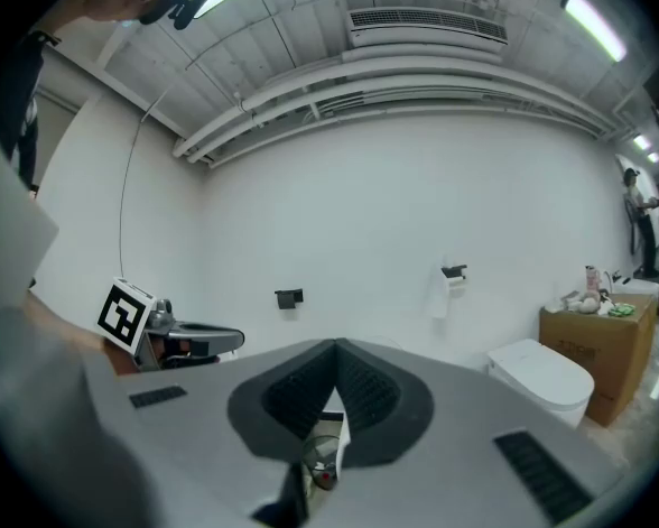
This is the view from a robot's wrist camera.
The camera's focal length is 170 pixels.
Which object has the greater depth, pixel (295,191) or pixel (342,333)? pixel (295,191)
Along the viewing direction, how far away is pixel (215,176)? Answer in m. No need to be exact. about 1.6 m
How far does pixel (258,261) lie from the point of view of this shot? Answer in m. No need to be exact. about 1.4 m
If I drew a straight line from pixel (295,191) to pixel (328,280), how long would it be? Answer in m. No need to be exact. about 0.8 m
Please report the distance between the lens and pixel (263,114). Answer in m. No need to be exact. about 1.1 m
